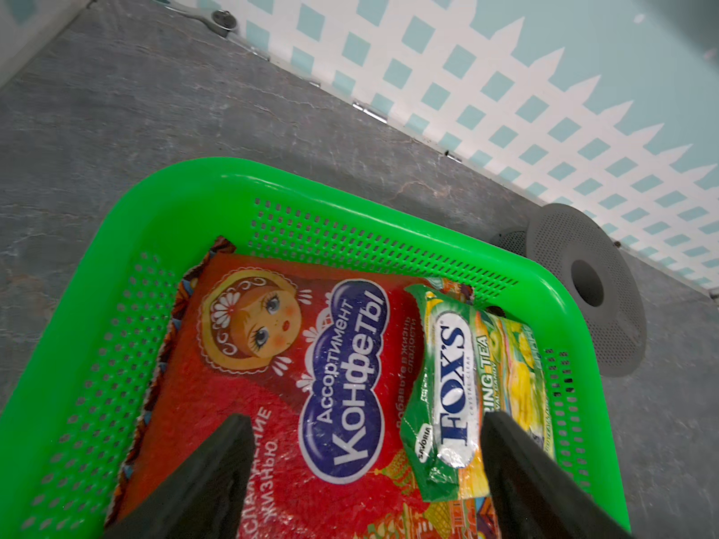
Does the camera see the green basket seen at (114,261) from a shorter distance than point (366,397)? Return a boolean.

true

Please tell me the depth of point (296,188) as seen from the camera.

It's about 213 millimeters away.

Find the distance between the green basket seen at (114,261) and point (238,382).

The distance is about 93 millimeters.

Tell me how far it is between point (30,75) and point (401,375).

Around 399 millimeters.

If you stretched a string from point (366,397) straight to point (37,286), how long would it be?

About 246 millimeters, straight-line.

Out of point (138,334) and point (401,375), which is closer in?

point (138,334)

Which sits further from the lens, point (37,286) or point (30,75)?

It's point (30,75).

